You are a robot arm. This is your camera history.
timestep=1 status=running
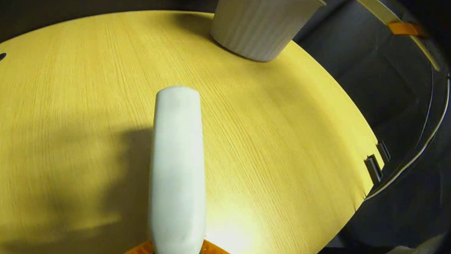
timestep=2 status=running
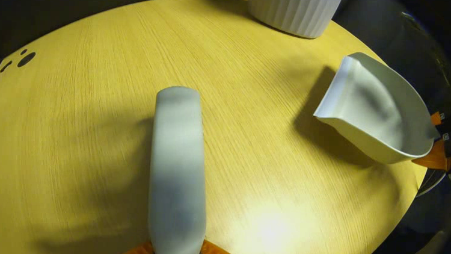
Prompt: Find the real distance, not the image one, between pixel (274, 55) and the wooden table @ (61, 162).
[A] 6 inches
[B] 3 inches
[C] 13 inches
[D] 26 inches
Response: [C]

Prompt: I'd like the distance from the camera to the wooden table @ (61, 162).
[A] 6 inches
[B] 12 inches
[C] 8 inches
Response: [A]

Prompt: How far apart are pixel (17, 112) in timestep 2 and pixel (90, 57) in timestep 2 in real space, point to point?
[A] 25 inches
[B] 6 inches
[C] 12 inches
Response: [B]

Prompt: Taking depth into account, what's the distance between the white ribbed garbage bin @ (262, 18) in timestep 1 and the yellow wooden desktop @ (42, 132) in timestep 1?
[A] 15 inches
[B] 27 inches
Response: [A]

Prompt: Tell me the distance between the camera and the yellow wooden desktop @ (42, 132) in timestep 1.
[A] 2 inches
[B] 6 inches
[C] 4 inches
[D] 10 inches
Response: [B]

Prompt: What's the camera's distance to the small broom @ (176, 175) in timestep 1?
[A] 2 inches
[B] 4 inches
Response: [B]

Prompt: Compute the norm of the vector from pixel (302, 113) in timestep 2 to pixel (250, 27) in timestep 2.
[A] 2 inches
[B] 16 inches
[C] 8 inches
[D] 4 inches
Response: [C]

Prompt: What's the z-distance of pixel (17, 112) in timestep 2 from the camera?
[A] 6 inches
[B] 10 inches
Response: [A]

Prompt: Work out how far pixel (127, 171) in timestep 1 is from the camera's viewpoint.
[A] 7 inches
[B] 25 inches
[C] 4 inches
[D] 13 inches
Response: [A]

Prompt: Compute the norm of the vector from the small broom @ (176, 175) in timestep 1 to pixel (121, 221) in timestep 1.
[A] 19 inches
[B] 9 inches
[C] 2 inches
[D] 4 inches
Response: [D]

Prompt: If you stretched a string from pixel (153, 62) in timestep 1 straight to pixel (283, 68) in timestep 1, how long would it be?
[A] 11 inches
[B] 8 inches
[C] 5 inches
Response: [A]

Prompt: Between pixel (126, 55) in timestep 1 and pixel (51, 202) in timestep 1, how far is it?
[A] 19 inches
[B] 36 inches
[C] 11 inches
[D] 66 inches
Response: [C]

